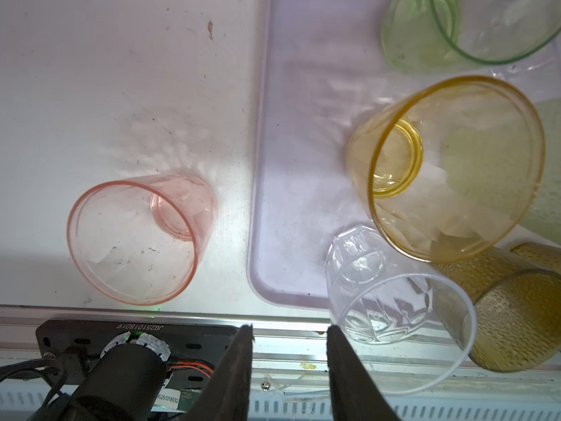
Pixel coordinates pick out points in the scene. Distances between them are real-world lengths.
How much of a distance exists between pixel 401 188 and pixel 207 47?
0.607ft

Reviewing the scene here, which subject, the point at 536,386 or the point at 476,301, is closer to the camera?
the point at 476,301

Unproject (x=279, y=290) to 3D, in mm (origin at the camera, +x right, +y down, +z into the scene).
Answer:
(-1, 73, 229)

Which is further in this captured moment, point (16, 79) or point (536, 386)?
point (536, 386)

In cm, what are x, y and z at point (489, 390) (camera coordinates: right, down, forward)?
(23.9, 19.2, 26.2)

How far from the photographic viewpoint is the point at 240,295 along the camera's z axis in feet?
0.769

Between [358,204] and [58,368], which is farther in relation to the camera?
[58,368]

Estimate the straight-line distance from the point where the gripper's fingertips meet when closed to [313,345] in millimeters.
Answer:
178

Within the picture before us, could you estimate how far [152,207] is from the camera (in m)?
0.209

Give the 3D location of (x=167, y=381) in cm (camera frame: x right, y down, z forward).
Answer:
(-11.2, 15.9, 23.9)

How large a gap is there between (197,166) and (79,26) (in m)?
0.121

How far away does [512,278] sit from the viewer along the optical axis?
136 millimetres

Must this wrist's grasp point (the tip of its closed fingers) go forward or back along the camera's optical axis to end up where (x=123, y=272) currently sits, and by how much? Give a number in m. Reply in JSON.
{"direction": "forward", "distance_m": 0.065}

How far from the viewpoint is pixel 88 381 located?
222 mm

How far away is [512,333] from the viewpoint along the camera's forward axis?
17.0 cm

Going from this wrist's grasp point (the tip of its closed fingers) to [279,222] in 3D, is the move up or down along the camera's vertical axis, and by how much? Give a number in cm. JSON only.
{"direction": "up", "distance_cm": 3.9}

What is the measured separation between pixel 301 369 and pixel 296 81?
267 millimetres

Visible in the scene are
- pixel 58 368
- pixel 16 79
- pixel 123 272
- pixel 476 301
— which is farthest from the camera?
pixel 58 368

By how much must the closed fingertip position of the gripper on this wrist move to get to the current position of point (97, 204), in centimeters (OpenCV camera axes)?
(-10.8, -5.3, 4.3)

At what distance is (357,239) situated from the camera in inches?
8.26

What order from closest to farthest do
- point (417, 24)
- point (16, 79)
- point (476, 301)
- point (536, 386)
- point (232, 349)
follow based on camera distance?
point (232, 349)
point (417, 24)
point (476, 301)
point (16, 79)
point (536, 386)

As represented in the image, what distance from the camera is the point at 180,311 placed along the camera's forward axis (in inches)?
9.47

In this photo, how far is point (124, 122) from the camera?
0.192 meters

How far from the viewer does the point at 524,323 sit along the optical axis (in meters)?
0.168

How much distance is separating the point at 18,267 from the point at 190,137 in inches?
8.19

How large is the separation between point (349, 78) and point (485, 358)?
0.210 m

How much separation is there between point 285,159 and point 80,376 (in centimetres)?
27.7
